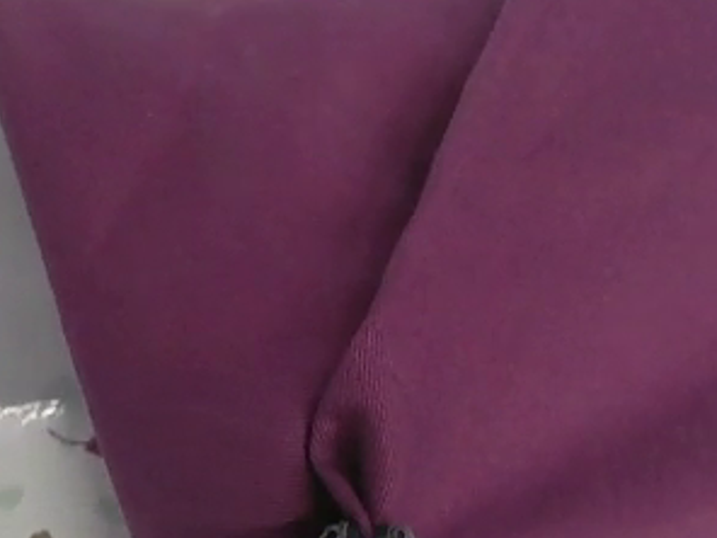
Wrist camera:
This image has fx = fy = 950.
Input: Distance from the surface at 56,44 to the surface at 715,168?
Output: Approximately 15.5 centimetres
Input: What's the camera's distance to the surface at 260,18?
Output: Approximately 20.7 centimetres
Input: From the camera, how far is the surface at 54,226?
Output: Approximately 18.0 centimetres
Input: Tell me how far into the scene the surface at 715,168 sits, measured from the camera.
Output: Approximately 23.5 centimetres
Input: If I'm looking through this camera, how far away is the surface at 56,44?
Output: Approximately 18.6 centimetres
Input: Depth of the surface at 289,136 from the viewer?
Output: Approximately 19.9 centimetres
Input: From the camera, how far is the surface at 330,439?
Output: Approximately 16.4 centimetres
